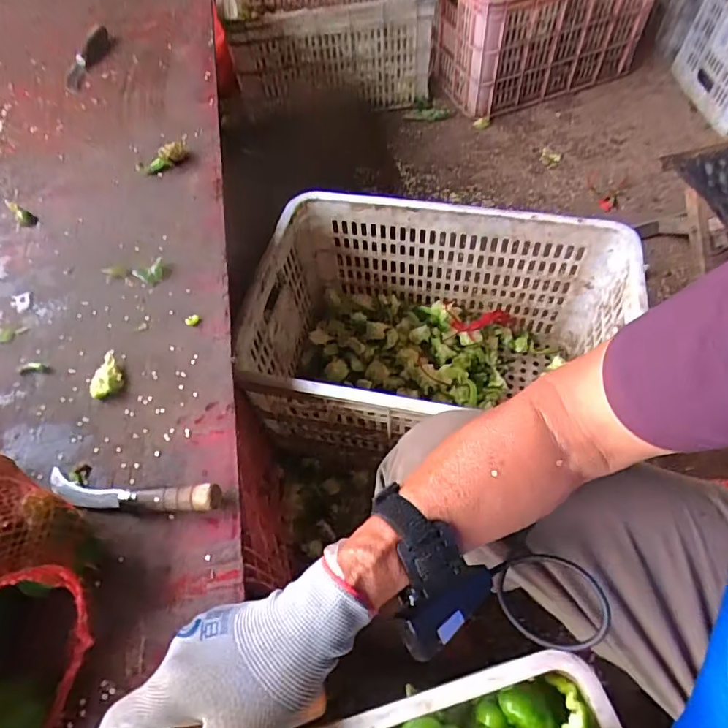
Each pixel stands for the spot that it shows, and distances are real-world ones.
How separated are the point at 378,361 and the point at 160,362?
388mm

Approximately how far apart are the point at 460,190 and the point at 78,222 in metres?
0.801

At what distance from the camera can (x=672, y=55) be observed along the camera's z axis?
4.562ft

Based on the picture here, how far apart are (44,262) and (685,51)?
158.5 cm

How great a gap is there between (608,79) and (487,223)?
0.893 metres

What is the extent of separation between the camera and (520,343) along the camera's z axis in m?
0.946

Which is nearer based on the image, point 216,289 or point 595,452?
point 595,452

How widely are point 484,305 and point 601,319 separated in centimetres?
20.4

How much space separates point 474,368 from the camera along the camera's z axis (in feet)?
3.011

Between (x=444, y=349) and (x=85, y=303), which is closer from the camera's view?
(x=85, y=303)

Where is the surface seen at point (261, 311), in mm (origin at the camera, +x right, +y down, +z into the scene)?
(-145, -74, 716)

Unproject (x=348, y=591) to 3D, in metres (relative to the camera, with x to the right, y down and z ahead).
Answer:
(-0.009, 0.130, 0.291)

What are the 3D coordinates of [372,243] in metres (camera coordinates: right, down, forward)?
(0.014, -0.202, 0.849)

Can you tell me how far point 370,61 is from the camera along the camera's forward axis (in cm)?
121.3

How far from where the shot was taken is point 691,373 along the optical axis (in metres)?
0.269

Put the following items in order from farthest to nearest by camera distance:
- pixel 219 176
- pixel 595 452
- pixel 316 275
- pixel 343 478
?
1. pixel 316 275
2. pixel 343 478
3. pixel 219 176
4. pixel 595 452

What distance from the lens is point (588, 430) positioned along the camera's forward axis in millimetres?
334

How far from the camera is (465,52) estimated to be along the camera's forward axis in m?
1.223

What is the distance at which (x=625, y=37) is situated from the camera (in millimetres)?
1279

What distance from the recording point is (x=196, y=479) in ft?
1.658

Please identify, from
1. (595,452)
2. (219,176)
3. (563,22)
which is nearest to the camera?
(595,452)

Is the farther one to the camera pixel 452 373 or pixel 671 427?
pixel 452 373

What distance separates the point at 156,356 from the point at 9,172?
1.500 feet
